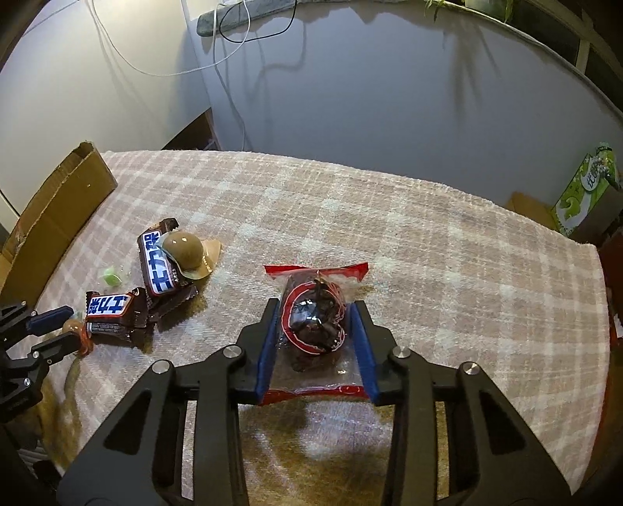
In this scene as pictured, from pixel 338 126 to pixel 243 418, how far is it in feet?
2.095

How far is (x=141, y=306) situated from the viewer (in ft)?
0.410

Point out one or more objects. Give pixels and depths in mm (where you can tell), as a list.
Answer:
- plaid cloth (428,241): 150 mm
- green tissue box (584,190)

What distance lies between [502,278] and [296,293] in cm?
14.0

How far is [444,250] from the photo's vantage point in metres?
0.145

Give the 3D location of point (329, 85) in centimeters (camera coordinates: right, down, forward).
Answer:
(4.0, -39.2, 48.8)

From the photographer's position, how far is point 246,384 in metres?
0.066

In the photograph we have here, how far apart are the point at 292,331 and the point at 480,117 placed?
60.1cm

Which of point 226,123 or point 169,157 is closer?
point 169,157

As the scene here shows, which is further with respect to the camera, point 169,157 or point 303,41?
point 303,41

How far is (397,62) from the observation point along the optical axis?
0.383m

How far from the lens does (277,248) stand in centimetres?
15.6

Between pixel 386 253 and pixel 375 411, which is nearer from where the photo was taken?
pixel 375 411

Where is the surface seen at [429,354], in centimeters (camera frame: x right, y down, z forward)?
(6.3, 5.8, 11.0)

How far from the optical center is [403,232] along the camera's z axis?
155 millimetres

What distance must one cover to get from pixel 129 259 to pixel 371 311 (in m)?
0.194

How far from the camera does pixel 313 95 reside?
1.721 ft

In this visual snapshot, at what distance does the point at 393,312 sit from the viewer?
126 millimetres
